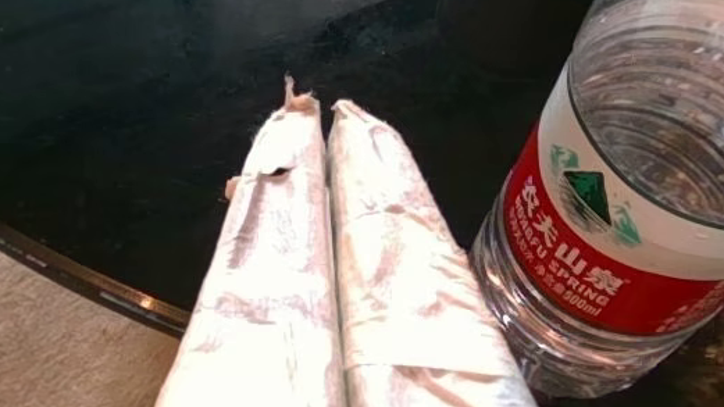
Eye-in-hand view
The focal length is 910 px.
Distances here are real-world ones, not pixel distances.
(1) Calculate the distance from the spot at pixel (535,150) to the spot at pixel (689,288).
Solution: 47 millimetres
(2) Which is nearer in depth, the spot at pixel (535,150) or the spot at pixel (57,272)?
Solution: the spot at pixel (535,150)
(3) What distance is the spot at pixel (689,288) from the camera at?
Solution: 217 millimetres
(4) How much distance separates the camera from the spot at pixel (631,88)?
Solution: 184 millimetres
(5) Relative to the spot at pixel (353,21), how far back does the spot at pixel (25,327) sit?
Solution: 368 millimetres
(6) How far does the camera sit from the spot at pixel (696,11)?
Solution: 170 millimetres
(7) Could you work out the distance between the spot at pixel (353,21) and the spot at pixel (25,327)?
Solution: 497 millimetres
